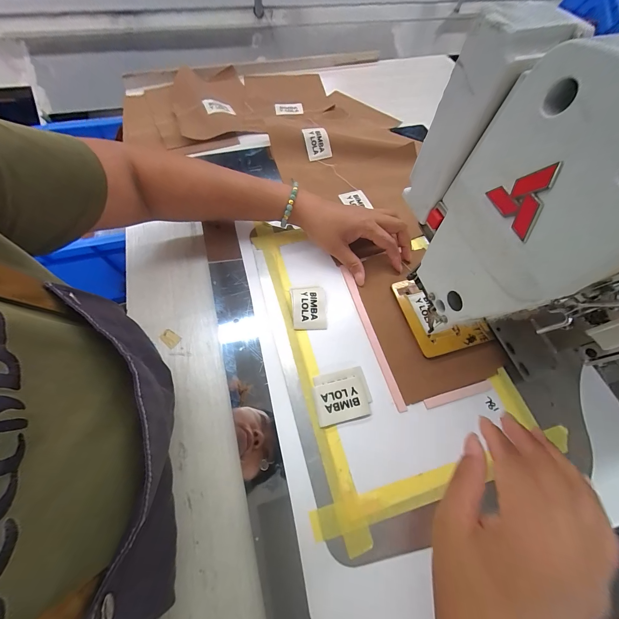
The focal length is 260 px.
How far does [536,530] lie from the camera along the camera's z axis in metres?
0.143

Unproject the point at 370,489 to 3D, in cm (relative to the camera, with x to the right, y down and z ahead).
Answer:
(5.9, 17.3, 25.2)

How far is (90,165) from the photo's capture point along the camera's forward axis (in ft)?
0.843

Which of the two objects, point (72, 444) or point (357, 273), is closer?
point (72, 444)

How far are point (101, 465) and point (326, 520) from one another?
0.191 meters

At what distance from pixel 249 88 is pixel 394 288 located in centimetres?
60.6

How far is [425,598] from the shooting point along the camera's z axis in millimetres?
218

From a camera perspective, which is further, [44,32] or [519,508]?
[44,32]

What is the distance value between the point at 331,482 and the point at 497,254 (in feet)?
0.793

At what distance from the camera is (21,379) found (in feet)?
0.541

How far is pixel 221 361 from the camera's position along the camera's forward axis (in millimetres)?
319

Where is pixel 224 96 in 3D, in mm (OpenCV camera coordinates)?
(-192, -479, 587)

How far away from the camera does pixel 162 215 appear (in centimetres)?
34.8

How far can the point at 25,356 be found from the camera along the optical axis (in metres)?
0.168

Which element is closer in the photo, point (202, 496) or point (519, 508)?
point (519, 508)

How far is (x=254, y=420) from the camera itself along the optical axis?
554 mm

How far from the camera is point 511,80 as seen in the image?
14.5 centimetres

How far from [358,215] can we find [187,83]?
0.540 m

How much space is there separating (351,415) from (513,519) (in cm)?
14.8

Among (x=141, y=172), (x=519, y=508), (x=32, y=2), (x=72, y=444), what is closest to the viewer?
(x=519, y=508)

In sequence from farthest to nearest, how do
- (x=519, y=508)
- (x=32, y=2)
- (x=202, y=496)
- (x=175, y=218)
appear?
1. (x=32, y=2)
2. (x=175, y=218)
3. (x=202, y=496)
4. (x=519, y=508)

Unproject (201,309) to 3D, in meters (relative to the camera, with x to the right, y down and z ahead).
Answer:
(-0.145, 0.000, 0.351)

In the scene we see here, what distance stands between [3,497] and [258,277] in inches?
10.86
